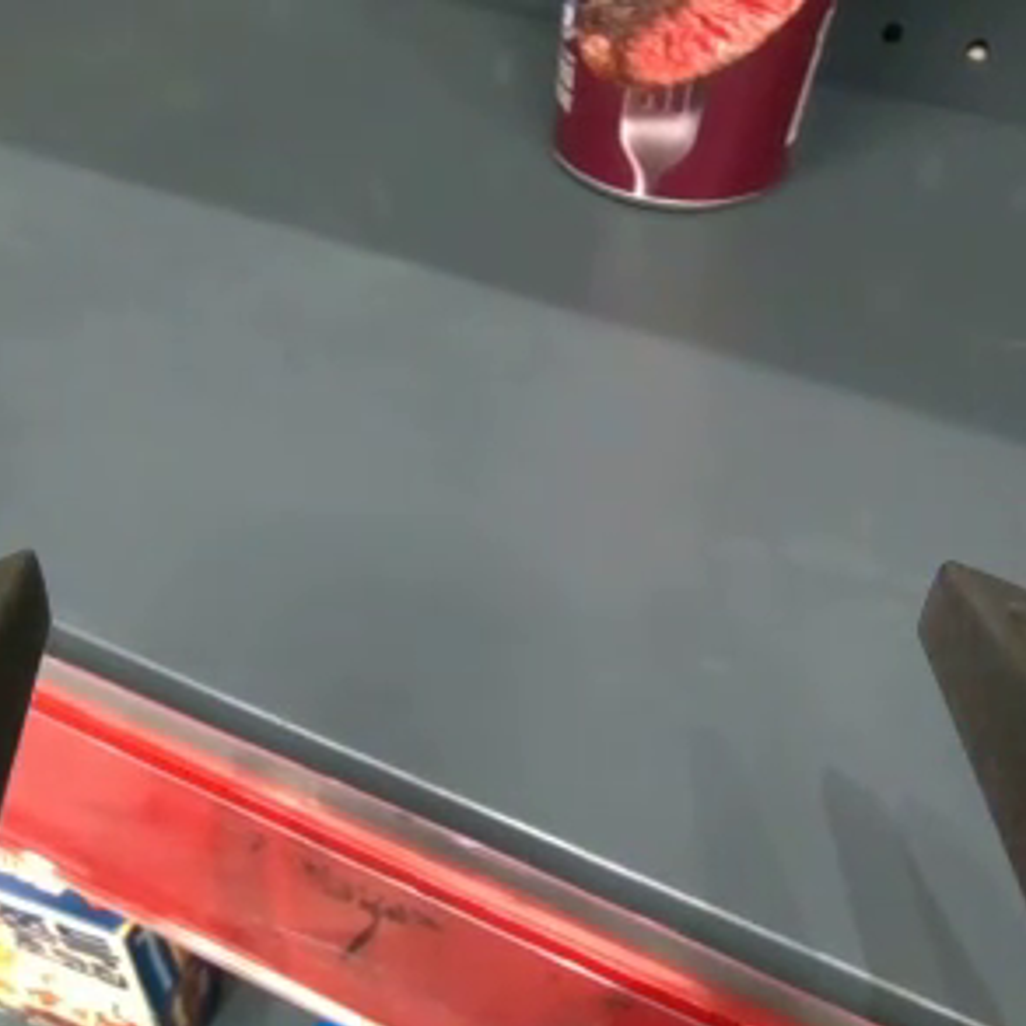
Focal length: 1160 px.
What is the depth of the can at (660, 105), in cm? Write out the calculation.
Physical size ~ 5.8 cm
Endpoints: (558, 105), (803, 105)
Size in pixels = 803 - 558 = 245 px
Depth = focal length * physical size / size in pixels = 1160 * 5.8 / 245 = 27.5 cm
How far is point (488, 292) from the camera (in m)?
0.26
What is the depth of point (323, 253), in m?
0.26
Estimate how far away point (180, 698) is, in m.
0.18
